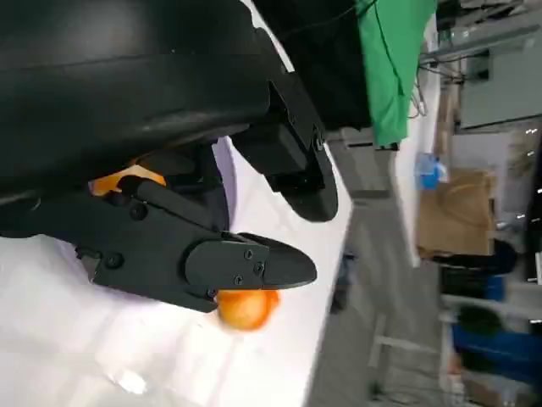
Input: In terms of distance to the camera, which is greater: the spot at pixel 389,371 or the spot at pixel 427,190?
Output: the spot at pixel 389,371
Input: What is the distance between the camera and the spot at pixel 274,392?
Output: 49.6cm
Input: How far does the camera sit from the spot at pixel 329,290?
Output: 67.5cm
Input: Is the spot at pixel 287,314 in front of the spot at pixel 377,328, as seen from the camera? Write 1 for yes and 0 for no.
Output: 1
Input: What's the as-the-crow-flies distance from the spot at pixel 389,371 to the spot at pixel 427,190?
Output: 273.5cm
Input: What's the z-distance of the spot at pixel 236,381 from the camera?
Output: 41.7cm
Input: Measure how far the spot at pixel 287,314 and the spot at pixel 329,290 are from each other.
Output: 17.0cm
